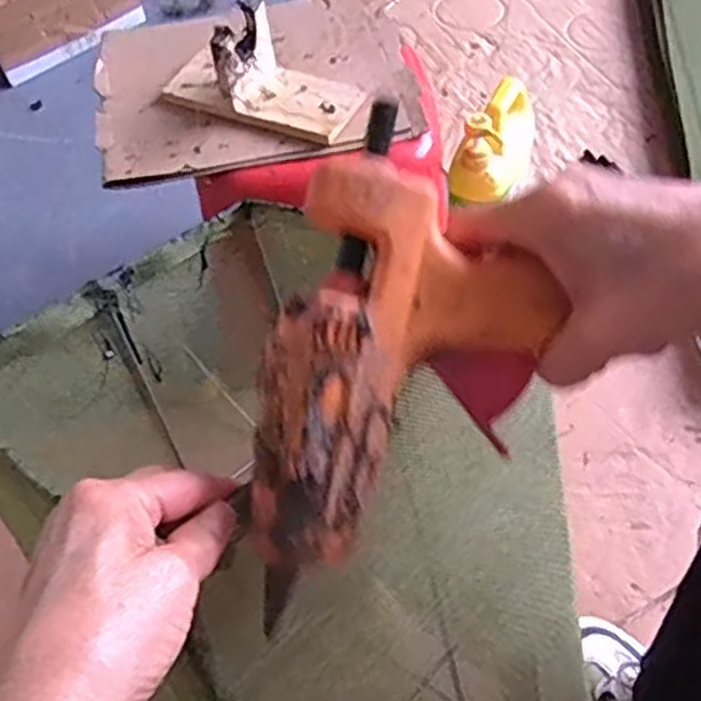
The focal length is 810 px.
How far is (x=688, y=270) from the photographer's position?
28.3cm

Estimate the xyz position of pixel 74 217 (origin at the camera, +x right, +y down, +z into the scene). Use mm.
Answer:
(-404, -194, 1188)

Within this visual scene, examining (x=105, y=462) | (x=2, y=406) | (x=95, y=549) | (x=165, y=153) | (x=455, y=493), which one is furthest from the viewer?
(x=165, y=153)

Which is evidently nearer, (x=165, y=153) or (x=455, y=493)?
(x=455, y=493)

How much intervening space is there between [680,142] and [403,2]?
1.910ft

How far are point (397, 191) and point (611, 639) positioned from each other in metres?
0.559

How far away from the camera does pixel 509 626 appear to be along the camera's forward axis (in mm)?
522

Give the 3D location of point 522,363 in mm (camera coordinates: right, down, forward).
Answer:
(70, 5, 329)

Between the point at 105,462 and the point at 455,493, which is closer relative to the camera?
the point at 455,493

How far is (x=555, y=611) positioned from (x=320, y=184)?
14.77 inches

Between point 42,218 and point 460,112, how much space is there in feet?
2.131

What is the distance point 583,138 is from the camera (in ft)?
3.955

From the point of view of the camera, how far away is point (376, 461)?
31.3 centimetres

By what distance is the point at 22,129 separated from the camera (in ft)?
4.245

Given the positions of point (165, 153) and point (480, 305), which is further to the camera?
point (165, 153)

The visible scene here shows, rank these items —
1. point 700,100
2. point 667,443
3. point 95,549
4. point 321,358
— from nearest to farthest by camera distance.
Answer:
point 95,549
point 321,358
point 667,443
point 700,100

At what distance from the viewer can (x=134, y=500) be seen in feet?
0.939

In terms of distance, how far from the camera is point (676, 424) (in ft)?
2.932

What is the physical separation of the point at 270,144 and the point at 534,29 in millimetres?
773

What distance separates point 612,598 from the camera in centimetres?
79.5

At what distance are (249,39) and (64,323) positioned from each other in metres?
0.399

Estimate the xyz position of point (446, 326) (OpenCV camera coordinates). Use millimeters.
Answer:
(38, -9, 321)

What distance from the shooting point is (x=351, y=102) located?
0.806 m
